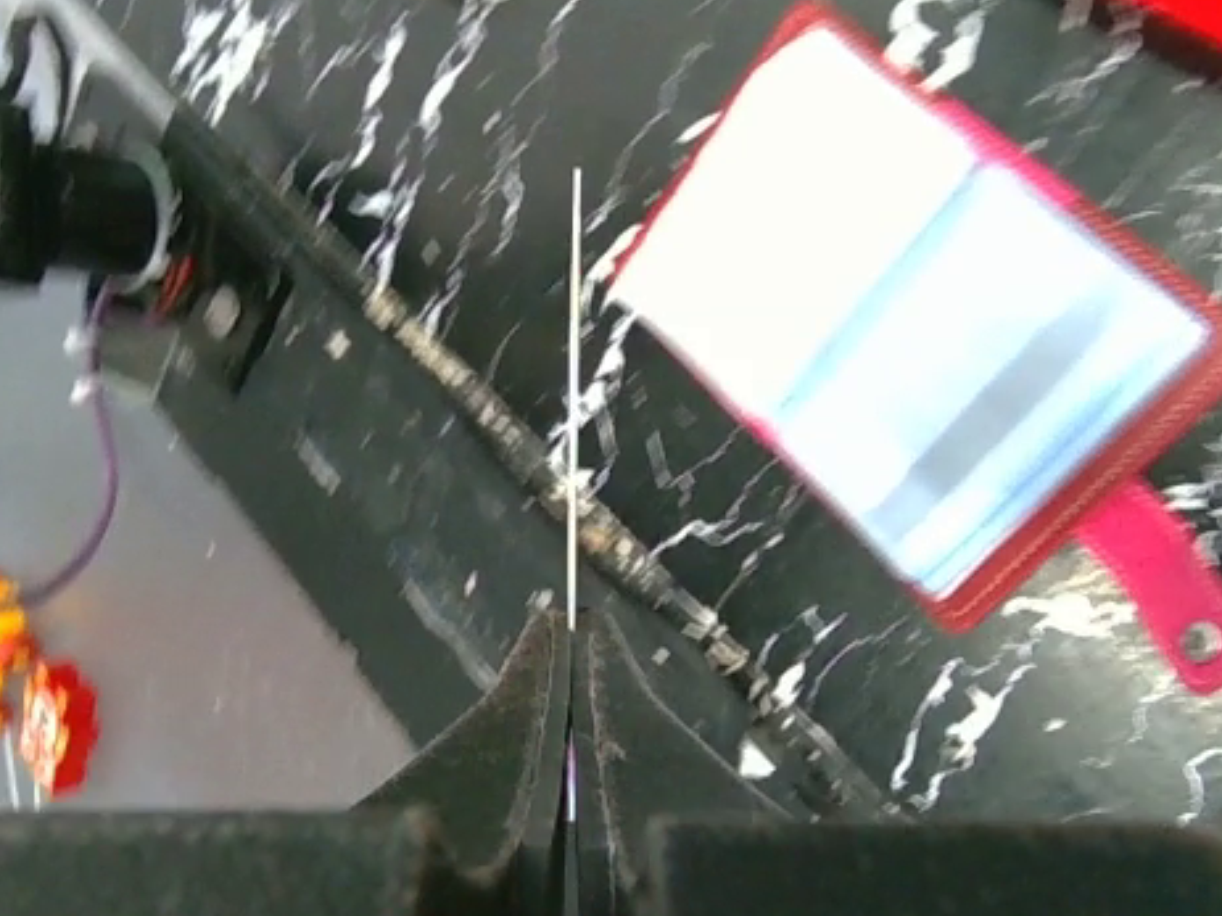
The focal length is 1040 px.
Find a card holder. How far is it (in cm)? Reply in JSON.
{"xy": [948, 341], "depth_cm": 27.2}
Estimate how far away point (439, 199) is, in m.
0.395
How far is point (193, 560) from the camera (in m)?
0.514
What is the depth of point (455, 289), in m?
0.393
